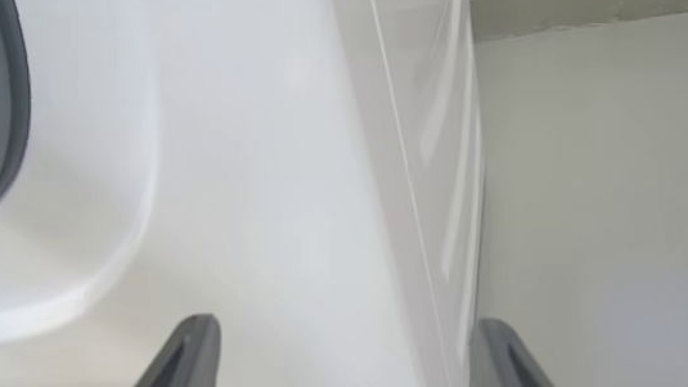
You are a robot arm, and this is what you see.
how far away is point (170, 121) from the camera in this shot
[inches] about 9.6 in
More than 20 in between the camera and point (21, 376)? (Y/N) N
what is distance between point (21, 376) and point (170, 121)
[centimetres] about 27.9 cm
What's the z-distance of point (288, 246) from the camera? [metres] about 0.278 m
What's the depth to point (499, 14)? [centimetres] about 91.7 cm
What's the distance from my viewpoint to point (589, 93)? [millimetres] about 796 mm
